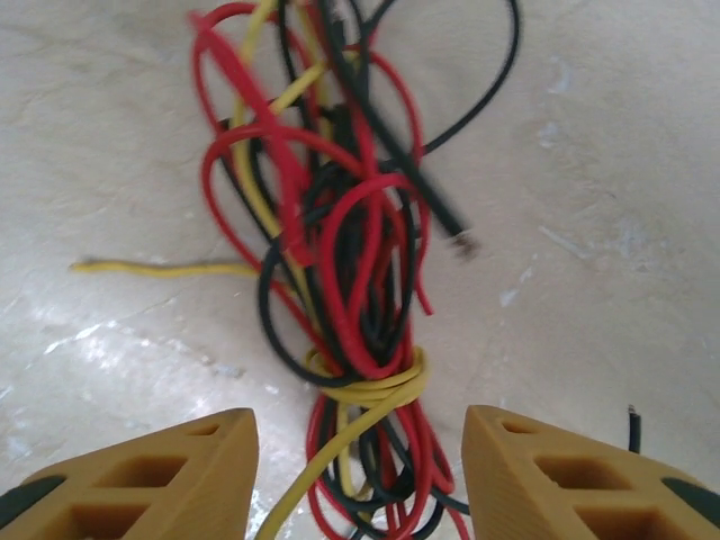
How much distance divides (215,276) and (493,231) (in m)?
0.10

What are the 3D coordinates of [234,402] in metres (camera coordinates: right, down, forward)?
(-0.044, 0.049, 0.159)

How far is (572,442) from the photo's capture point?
0.07 metres

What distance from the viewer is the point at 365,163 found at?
11.7 cm

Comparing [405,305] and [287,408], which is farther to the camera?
[287,408]

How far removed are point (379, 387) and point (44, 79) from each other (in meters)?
0.14

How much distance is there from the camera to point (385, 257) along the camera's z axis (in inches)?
5.12

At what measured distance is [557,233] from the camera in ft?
0.58

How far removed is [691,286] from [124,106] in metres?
0.23

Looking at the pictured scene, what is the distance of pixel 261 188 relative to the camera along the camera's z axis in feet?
0.45

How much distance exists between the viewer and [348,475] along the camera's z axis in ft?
0.49

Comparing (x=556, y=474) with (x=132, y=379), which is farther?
(x=132, y=379)

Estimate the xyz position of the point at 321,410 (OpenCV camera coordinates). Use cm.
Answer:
(-1.3, 4.9, 15.3)

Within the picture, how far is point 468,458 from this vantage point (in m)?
0.09

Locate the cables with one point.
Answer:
(338, 259)

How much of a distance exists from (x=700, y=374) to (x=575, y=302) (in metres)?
0.07

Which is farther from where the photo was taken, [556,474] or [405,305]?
[405,305]

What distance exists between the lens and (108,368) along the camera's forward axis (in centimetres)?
15.0
